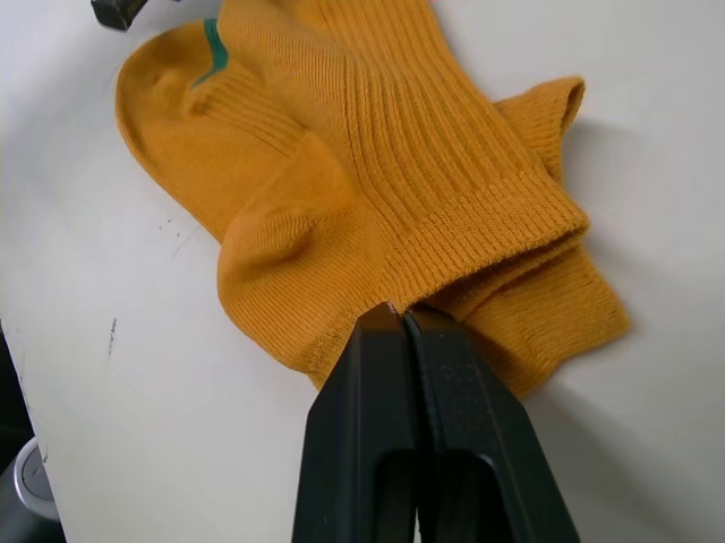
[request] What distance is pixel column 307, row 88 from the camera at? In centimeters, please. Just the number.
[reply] 12.5
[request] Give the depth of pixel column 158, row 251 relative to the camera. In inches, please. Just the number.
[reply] 6.7
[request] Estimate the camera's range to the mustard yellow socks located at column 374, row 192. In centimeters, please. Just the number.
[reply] 11.0
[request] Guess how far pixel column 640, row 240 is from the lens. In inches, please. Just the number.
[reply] 3.7
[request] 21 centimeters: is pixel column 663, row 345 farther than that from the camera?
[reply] no
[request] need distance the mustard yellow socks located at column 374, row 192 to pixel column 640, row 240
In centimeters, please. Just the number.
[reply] 6.0
